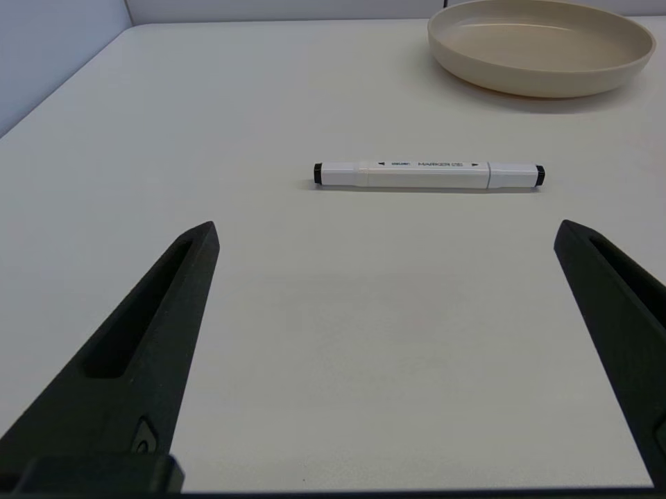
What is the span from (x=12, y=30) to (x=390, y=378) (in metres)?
0.449

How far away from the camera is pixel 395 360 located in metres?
0.205

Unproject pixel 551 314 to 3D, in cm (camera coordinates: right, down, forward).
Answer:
(11.0, 3.3, 21.8)

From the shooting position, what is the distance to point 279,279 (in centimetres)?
24.9

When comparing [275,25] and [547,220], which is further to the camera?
[275,25]

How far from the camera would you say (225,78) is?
0.463 metres

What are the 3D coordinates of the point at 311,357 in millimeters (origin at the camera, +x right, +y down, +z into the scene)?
(-10, 51, 209)

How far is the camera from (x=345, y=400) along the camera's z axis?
0.192 m

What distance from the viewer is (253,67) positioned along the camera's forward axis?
1.582 feet

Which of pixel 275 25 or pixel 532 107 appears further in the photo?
pixel 275 25

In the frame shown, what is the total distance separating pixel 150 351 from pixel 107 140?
35.3 cm

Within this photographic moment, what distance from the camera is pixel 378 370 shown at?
7.96 inches

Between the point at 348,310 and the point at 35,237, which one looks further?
the point at 35,237

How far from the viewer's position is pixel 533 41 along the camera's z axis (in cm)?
47.2

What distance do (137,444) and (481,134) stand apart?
1.118 ft

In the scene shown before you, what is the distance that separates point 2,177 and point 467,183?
1.109 ft

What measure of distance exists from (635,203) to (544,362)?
0.153 metres

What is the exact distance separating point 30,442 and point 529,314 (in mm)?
210

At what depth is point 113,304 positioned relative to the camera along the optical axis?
0.797 ft

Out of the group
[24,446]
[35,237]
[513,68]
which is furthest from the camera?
[513,68]

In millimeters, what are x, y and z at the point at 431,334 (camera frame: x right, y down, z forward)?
(48, 41, 215)

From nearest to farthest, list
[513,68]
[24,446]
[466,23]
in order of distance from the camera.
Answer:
1. [24,446]
2. [513,68]
3. [466,23]

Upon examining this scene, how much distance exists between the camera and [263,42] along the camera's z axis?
54.1 centimetres
